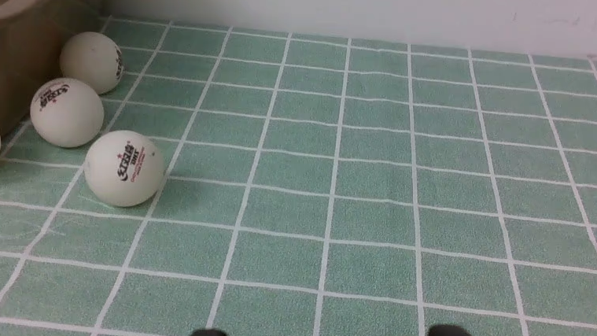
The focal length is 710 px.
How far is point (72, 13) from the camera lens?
475 mm

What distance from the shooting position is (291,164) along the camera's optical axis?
431 mm

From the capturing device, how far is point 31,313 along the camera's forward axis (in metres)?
0.323

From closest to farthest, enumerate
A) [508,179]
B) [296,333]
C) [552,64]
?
[296,333] → [508,179] → [552,64]

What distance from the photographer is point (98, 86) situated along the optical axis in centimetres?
47.3

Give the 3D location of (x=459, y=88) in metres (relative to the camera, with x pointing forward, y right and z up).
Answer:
(0.521, 0.117, 0.058)

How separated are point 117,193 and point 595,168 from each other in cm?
28.9

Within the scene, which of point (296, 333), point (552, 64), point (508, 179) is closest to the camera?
point (296, 333)

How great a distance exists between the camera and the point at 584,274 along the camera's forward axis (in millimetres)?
365

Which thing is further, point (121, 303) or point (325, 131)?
point (325, 131)

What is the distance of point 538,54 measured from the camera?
22.70 inches

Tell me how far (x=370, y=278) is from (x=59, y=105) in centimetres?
20.2

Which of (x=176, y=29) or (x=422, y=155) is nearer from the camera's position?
(x=422, y=155)

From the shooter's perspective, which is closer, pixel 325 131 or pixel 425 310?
pixel 425 310

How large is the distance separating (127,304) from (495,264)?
18.5 cm

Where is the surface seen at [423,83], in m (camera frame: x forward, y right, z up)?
(0.524, 0.092, 0.062)

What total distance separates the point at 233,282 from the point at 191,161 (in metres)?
0.106

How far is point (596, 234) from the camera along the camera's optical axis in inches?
15.47

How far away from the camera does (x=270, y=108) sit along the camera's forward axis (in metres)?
0.482

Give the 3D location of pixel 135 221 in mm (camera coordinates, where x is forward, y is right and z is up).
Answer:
(379, -86, -28)

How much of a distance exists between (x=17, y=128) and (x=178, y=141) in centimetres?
9.9

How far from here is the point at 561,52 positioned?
0.574 meters

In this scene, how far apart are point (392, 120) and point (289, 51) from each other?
11.9 cm
